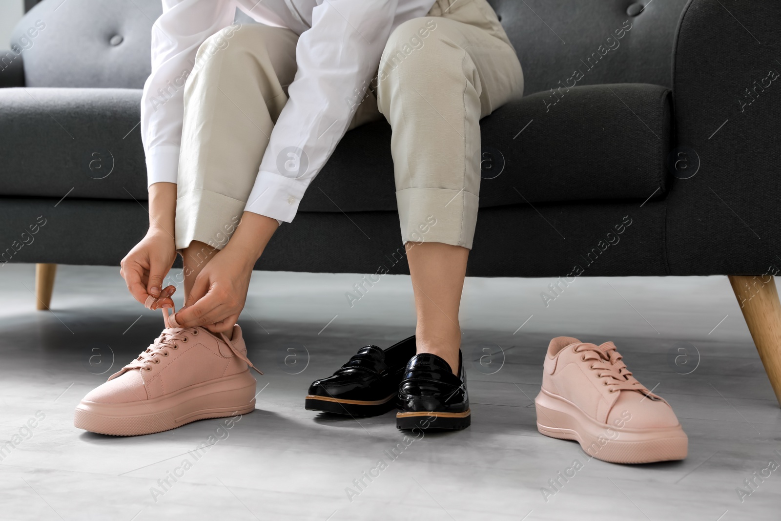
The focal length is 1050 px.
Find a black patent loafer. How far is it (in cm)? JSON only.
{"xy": [363, 382], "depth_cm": 153.7}
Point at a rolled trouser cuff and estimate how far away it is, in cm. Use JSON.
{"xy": [437, 216], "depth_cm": 149.7}
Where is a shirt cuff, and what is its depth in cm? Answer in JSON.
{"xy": [276, 196], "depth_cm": 151.7}
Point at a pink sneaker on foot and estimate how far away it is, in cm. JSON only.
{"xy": [174, 384], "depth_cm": 146.7}
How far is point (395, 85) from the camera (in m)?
1.54
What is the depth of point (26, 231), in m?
2.00
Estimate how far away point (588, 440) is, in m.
1.37
